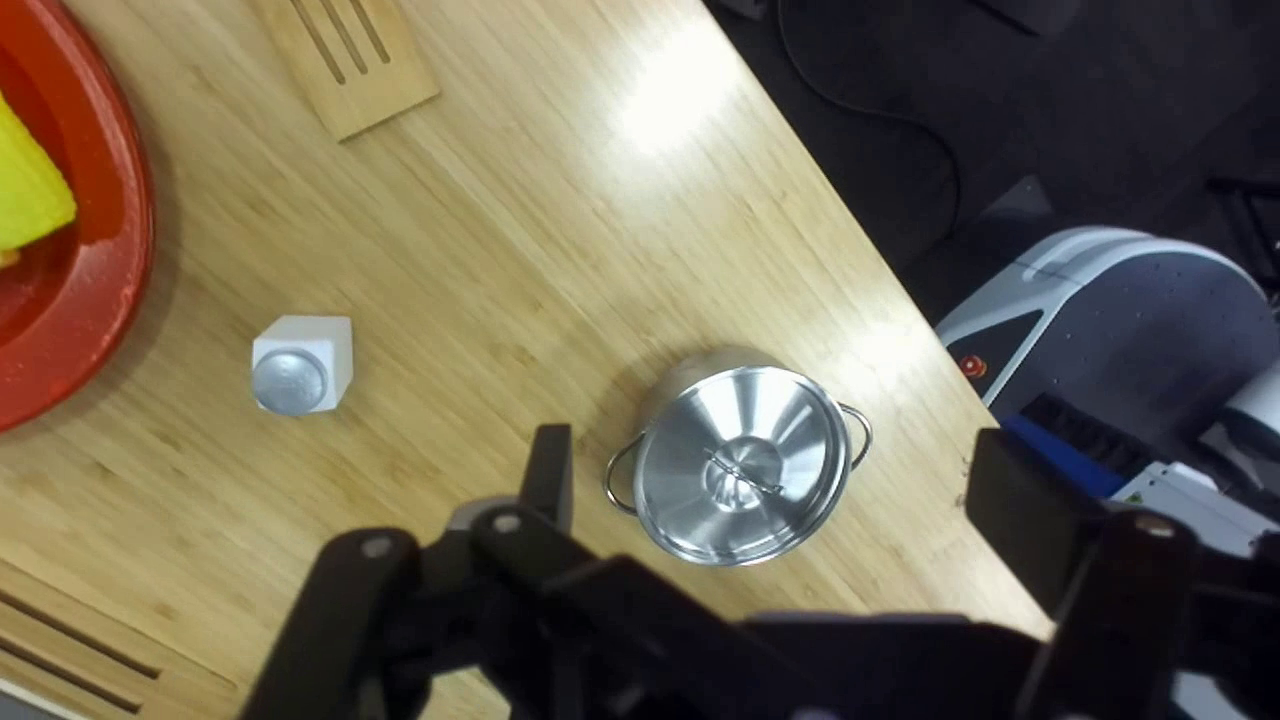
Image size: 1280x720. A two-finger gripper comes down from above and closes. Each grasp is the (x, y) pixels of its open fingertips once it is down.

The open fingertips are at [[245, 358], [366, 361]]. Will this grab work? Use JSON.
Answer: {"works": true}

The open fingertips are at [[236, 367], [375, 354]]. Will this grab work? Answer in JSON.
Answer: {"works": true}

